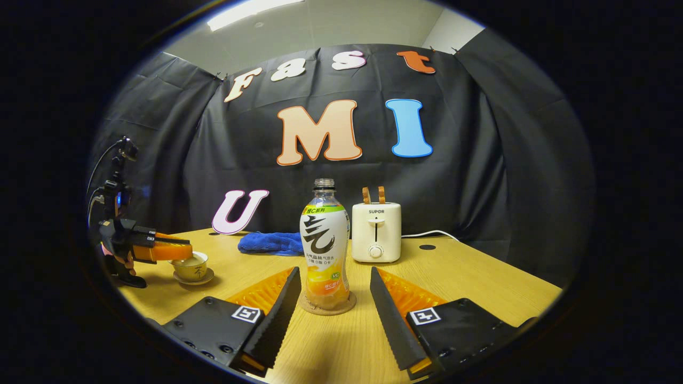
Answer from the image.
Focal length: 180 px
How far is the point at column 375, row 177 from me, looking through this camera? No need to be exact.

~63 centimetres

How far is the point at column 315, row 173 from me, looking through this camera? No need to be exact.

~70 centimetres

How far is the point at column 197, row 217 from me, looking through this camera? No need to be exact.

~91 centimetres

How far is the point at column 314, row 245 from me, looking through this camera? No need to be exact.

~19 centimetres

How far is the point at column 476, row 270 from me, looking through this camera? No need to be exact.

~25 centimetres

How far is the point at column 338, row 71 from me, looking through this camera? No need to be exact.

~67 centimetres

